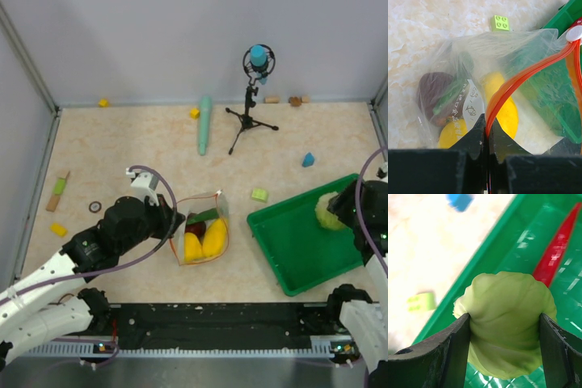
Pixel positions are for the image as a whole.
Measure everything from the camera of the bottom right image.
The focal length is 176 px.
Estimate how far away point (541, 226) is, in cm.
26.6
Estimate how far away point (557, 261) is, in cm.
23.6
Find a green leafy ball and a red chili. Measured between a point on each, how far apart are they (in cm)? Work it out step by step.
Green leafy ball: at (505, 298), depth ≈ 13.2 cm
Red chili: at (557, 246), depth ≈ 23.0 cm
Difference in the image plane ≈ 9.3 cm
Depth difference = 23.0 - 13.2 = 9.8 cm
Straight-line distance = sqrt(difference in the image plane^2 + depth difference^2) = sqrt(9.3^2 + 9.8^2) = 13.5 cm
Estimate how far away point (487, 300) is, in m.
0.133
